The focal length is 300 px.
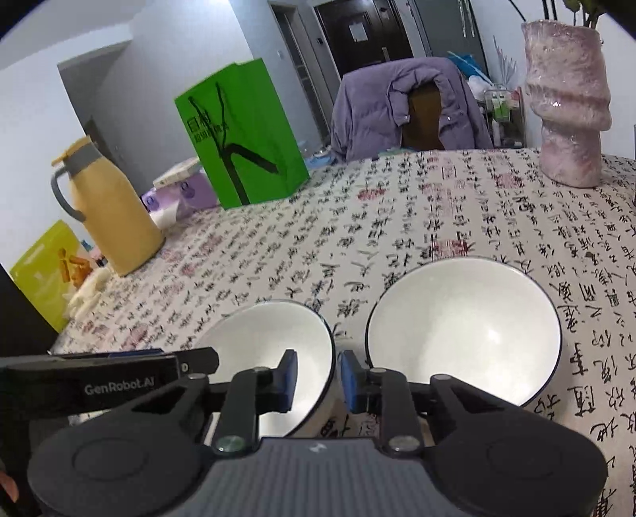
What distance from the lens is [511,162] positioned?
1.261 feet

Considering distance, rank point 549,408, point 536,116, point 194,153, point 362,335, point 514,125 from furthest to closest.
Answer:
point 194,153 > point 514,125 > point 536,116 > point 362,335 > point 549,408

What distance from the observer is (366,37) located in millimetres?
3140

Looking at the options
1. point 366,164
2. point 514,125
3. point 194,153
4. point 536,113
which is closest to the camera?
point 536,113

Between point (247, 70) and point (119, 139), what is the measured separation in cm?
409.1

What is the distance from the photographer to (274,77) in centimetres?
235.1

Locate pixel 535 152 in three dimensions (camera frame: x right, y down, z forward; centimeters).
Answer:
(38.1, -23.8, 37.5)

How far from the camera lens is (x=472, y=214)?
31.2 centimetres

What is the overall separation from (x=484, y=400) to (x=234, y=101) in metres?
0.526

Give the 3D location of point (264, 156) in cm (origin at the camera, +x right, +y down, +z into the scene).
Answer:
(-9.5, -23.0, 47.9)

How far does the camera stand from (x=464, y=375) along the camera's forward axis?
0.177m

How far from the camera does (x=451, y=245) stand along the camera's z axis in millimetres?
287

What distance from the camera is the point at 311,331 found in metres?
0.172

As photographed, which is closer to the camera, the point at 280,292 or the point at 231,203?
the point at 280,292

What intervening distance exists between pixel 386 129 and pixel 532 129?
1.027 metres

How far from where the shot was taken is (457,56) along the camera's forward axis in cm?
148.9

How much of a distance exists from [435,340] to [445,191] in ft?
0.863

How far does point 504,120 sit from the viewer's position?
126.2cm

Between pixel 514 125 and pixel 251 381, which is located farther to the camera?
pixel 514 125

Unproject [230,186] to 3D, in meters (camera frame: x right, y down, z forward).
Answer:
(-0.175, -0.201, 0.547)

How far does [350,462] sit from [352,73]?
47.33 inches

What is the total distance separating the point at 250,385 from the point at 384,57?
4791mm

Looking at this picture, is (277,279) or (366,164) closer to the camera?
(277,279)
